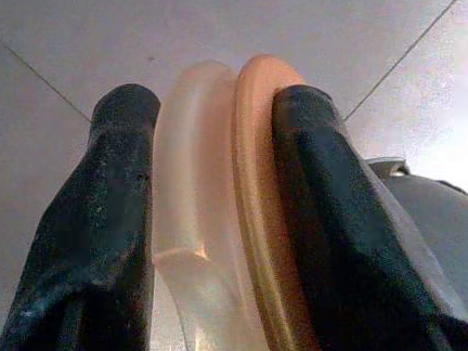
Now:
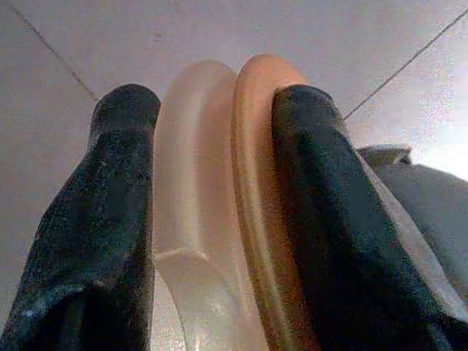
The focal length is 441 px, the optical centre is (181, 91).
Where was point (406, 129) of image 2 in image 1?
[406, 126]
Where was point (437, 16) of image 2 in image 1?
[425, 9]
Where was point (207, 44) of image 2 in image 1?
[199, 62]
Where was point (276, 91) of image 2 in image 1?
on the gripper
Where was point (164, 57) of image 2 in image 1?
[158, 80]
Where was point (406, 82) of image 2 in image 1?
[402, 79]
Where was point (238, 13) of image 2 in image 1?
[226, 28]
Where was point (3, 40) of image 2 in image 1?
[0, 79]
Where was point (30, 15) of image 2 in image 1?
[24, 52]
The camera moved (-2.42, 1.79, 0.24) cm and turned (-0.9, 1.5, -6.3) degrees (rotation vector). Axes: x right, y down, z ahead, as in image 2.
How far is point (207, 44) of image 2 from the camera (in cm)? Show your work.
In image 1: (199, 62)
Lens distortion: small
With the camera's turn undone = (199, 62) rotated by (0.9, -1.5, 6.3) degrees = (191, 57)
Shift in x = 191 − 207 = -16 px
Pixels from centre = 191 − 181 = 10 px
Depth = (focal length × move right − pixels from centre × move ahead) ÷ shift = (441 × (-2.42) − 10 × 0.24) ÷ (-16) = (-1067.22 − 2.4) ÷ (-16) = -1069.62 ÷ (-16) = 66.9 cm
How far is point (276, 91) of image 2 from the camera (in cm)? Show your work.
In image 1: it moves with the camera, so can't triangulate
Depth ≈ 9.8 cm
